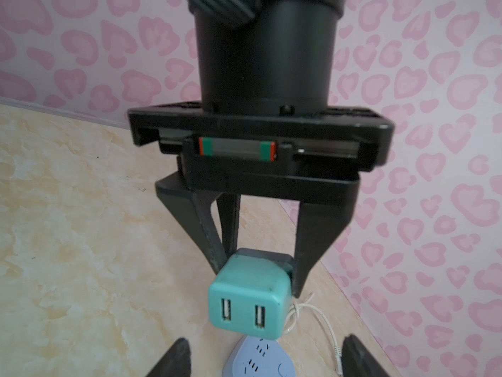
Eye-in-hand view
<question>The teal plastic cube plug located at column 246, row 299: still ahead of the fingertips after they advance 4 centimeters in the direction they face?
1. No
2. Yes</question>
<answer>1</answer>
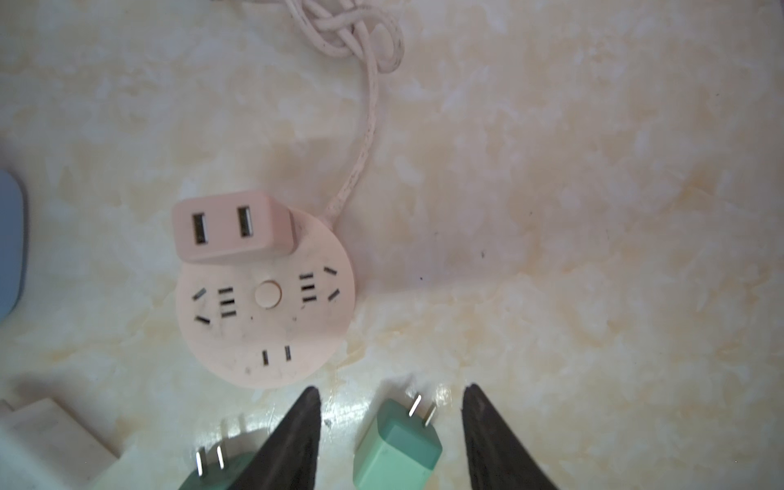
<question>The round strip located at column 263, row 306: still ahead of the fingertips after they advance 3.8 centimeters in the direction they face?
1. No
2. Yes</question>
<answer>2</answer>
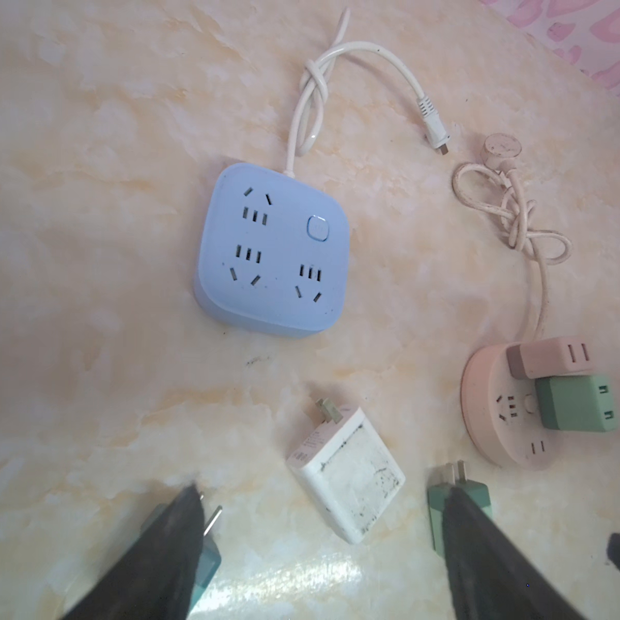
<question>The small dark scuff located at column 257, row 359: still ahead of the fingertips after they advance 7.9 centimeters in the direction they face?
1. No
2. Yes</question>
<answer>2</answer>
